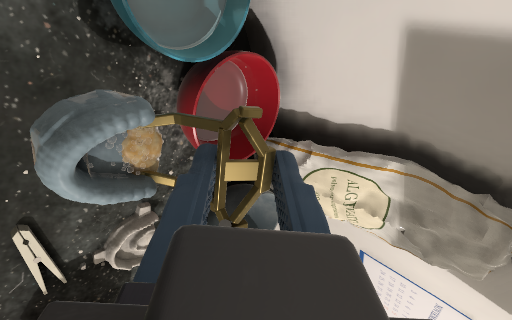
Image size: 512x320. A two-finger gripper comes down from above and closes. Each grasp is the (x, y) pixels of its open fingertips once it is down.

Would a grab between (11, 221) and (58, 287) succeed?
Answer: Yes

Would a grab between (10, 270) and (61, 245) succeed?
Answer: Yes

